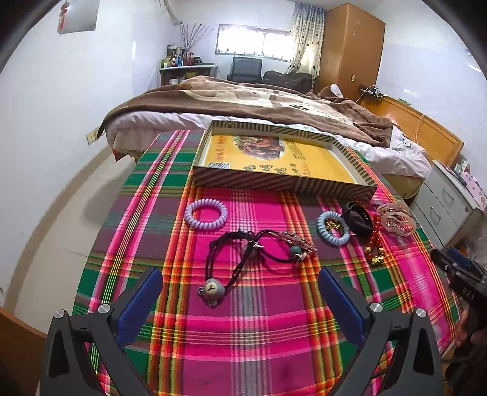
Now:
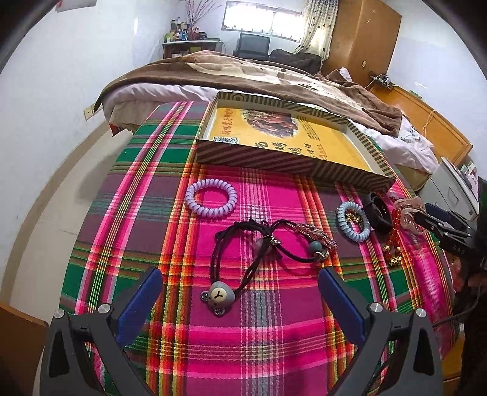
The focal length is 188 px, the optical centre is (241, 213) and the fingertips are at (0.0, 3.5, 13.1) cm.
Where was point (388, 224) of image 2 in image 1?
[368, 228]
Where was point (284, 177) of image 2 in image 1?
[269, 194]
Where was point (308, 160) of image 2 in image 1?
[292, 178]
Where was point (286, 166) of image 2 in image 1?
[272, 185]
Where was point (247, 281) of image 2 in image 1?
[235, 279]
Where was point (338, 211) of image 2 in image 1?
[318, 220]
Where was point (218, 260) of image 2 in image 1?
[211, 263]
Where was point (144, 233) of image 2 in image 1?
[151, 243]
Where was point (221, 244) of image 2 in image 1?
[214, 250]
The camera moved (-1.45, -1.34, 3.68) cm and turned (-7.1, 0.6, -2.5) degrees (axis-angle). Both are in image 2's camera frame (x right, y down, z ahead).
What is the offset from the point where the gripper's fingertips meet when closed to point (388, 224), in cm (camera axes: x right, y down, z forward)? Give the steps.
In image 1: (368, 228)
Lens distortion: too large to triangulate
Depth ≈ 18.7 cm
Right of the camera ≈ 19.1 cm
Down from the camera ≈ 1.5 cm
From the fingertips = (right, down, depth) - fingertips = (19.1, 1.5, 18.7) - (0.0, 3.5, 13.1) = (19.1, -2.0, 5.6) cm
Between the fingers? no
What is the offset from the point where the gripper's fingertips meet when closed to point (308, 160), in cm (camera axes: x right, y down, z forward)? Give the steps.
In image 1: (292, 178)
Lens distortion: too large to triangulate
Depth ≈ 21.9 cm
Right of the camera ≈ 8.5 cm
Down from the camera ≈ -6.7 cm
From the fingertips = (right, down, depth) - fingertips = (8.5, -6.7, 21.9) - (0.0, 3.5, 13.1) = (8.5, -10.2, 8.8) cm
Between the fingers? no
